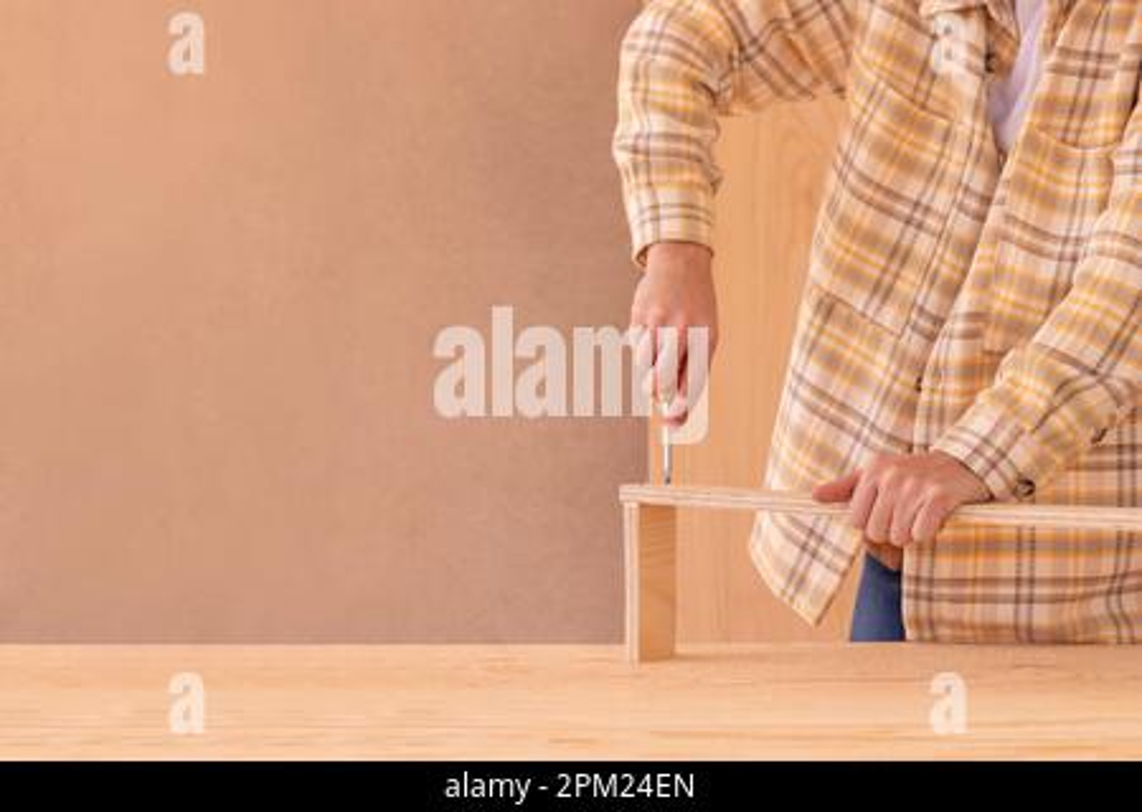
what depth is the shirt cuff at (998, 450) at
A: 2.31 meters B: 9.02 meters C: 17.83 meters D: 4.57 meters
A
